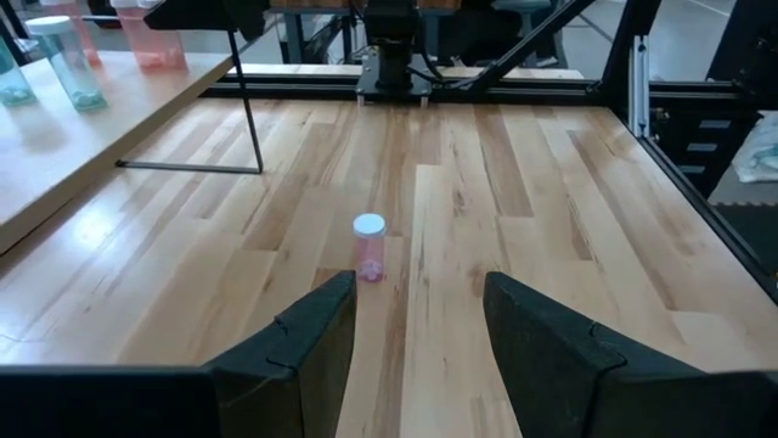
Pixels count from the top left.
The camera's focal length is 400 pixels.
### the pink bottle seen at (x=368, y=223) less than 50 cm from the end effector fingertips
[1] Yes
[2] No
1

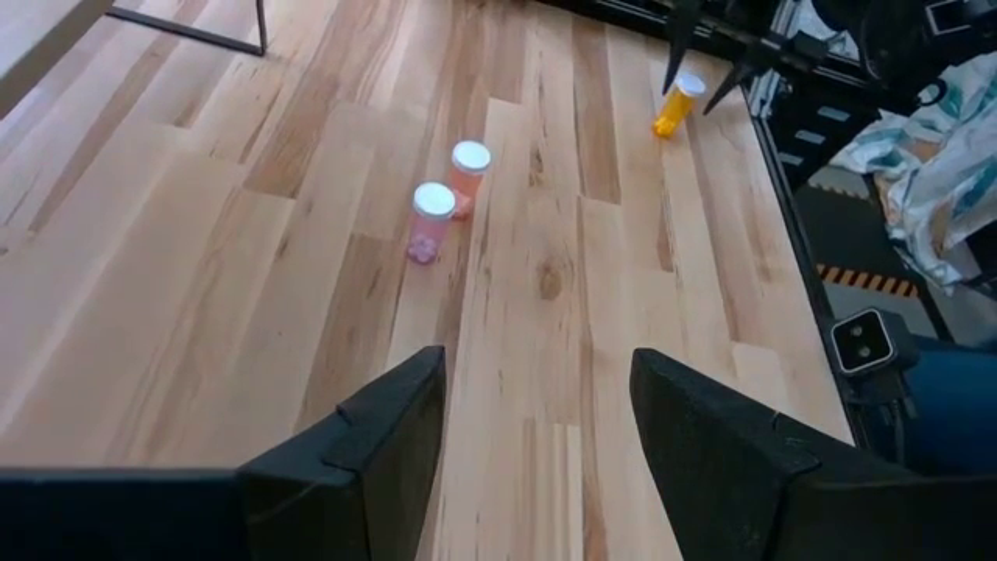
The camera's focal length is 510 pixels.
### the pink bottle seen at (x=433, y=201) less than 40 cm from the end effector fingertips
[1] Yes
[2] No
1

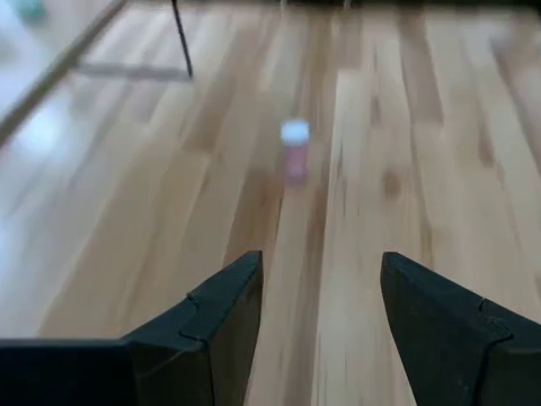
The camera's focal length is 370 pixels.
### the pink bottle seen at (x=294, y=131) less than 10 cm from the end effector fingertips
[1] No
[2] Yes
1

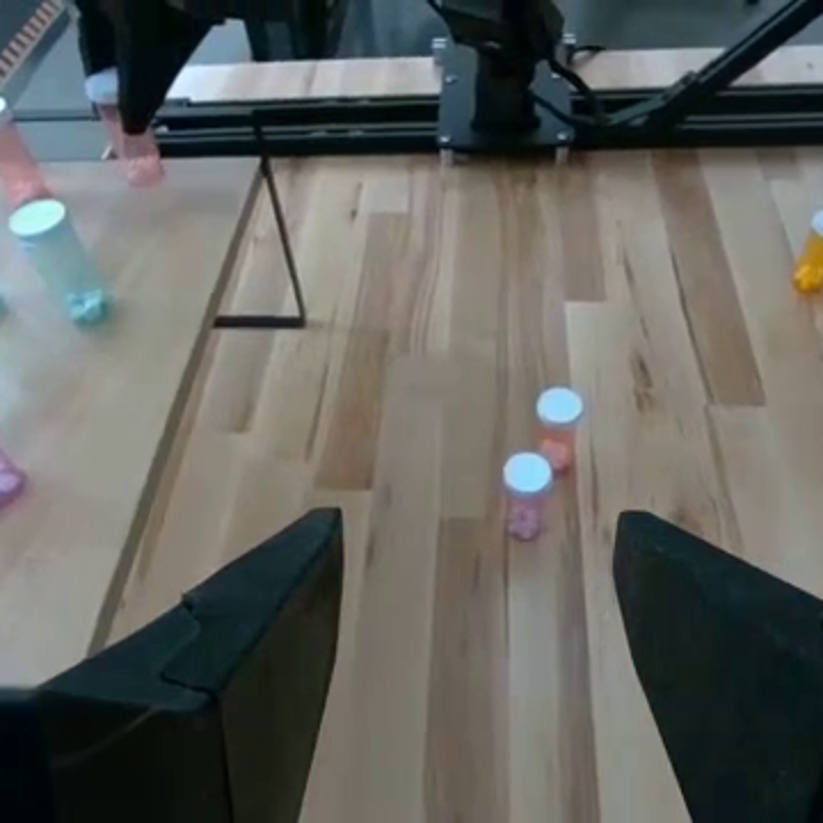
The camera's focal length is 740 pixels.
### the tiny pink medicine bottle seen at (x=524, y=469) less than 20 cm from the end effector fingertips
[1] No
[2] Yes
1

